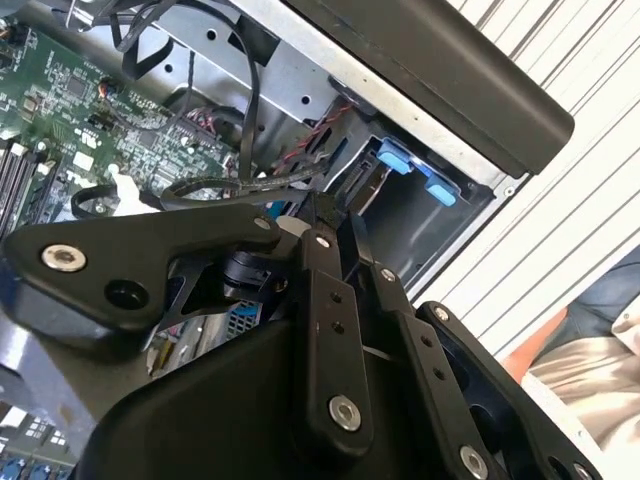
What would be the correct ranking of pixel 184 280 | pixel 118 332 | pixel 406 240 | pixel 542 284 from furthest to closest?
pixel 542 284 > pixel 406 240 > pixel 184 280 > pixel 118 332

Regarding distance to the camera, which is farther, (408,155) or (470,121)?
(408,155)

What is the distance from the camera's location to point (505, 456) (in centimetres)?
8.7

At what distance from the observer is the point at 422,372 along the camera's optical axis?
81mm

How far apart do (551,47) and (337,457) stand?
0.372 meters

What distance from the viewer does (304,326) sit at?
3.17 inches

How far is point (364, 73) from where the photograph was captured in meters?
0.160

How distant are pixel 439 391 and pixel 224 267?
6.0cm

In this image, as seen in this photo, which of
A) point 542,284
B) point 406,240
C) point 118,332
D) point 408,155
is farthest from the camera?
point 542,284

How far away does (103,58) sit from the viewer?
0.289 m

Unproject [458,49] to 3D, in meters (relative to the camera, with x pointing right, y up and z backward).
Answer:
(0.056, 0.077, -0.158)

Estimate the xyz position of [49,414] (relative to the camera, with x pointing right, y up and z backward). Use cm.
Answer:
(-4.3, -2.8, -6.3)

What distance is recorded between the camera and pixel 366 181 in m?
0.204

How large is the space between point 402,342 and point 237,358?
3.9cm

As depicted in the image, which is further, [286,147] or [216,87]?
[286,147]

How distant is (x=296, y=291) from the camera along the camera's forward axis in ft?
0.316

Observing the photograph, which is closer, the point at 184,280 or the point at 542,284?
the point at 184,280

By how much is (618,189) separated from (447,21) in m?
0.338

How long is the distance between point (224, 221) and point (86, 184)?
282 mm

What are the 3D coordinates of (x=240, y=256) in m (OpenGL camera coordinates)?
(-0.021, -0.004, -0.104)

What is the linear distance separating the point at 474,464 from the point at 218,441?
0.140 ft

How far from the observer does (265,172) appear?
0.339 metres

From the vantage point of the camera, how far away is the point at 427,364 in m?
0.085
